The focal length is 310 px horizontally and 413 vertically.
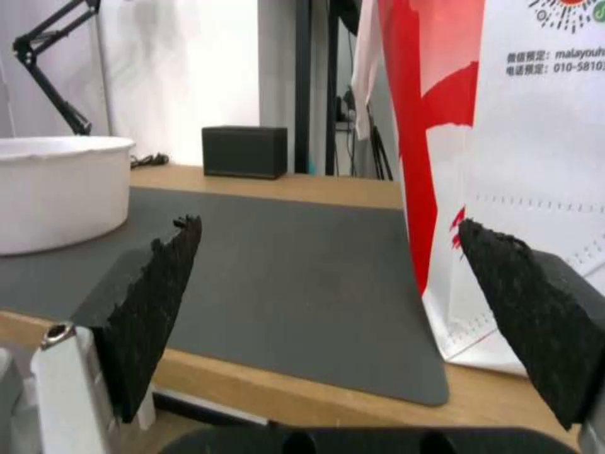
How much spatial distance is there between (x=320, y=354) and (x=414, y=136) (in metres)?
0.160

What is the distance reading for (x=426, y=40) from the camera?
0.237 metres

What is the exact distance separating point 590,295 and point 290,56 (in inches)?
43.27

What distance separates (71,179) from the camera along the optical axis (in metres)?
0.369

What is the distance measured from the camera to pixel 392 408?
222mm

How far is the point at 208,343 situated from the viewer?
0.879 feet

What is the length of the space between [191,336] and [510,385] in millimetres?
263

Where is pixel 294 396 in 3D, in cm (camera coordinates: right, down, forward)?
(-0.7, 9.9, 23.9)

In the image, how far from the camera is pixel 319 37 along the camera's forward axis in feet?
4.291

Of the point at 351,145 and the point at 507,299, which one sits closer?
the point at 507,299

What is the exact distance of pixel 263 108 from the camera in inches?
35.92

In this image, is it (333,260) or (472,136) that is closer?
(472,136)

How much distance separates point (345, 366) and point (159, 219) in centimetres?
39.8

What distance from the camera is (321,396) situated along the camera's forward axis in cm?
23.5

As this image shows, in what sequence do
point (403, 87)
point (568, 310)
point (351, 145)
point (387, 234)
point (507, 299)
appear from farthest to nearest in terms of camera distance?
point (351, 145) → point (387, 234) → point (403, 87) → point (507, 299) → point (568, 310)

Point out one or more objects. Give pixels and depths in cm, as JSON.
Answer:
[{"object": "takeout bag", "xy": [504, 145], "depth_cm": 20.7}]

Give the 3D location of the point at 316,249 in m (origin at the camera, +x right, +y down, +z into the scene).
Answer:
(0.017, 0.022, 0.427)

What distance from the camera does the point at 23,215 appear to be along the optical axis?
0.358m
